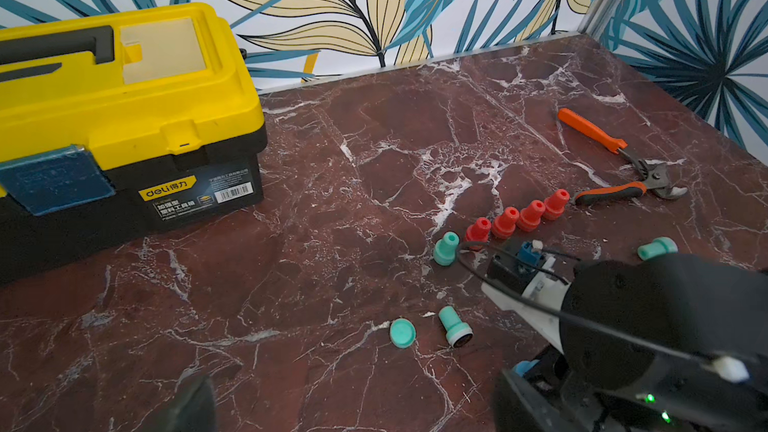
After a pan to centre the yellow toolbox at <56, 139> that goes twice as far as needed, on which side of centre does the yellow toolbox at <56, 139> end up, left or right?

Right.

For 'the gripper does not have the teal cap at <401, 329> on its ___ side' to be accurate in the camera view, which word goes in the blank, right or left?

Left.

